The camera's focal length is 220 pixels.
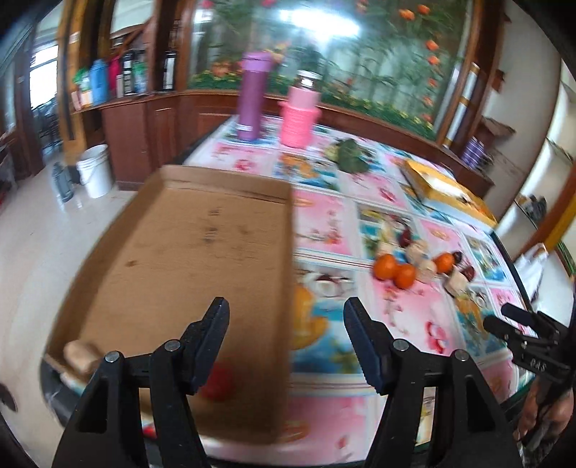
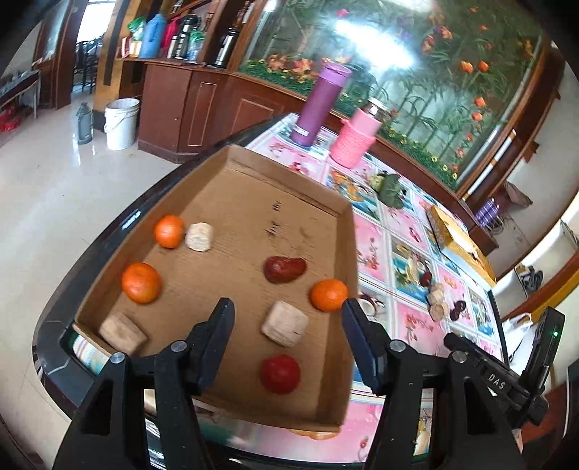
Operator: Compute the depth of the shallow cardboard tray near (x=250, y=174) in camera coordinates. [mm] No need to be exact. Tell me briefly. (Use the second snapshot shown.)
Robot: It's about 323 millimetres away.
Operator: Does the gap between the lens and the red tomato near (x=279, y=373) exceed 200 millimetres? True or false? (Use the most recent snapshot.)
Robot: false
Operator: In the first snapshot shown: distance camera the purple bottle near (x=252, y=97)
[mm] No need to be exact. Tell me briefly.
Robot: Approximately 413 millimetres.
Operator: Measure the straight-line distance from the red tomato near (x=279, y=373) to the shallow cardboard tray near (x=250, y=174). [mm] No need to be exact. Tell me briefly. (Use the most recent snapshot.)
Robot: roughly 275 millimetres
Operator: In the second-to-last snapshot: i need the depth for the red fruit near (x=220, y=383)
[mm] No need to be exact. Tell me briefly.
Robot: Depth: 129 millimetres.
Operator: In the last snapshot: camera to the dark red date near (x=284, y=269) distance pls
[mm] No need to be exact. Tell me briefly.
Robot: The depth is 209 millimetres.
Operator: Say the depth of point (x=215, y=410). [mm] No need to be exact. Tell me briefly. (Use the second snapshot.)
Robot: Somewhere near 99 millimetres.
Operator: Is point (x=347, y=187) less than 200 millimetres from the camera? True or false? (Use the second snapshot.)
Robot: false
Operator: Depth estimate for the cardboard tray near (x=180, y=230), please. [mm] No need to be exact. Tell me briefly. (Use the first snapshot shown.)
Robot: Its depth is about 252 millimetres.
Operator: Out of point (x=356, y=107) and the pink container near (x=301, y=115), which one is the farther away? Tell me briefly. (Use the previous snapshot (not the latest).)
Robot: It would be point (x=356, y=107).
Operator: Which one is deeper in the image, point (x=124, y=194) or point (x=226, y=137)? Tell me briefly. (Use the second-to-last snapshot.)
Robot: It's point (x=124, y=194).
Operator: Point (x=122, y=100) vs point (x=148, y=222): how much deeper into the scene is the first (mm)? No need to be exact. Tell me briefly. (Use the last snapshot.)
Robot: I'd say 953 millimetres.
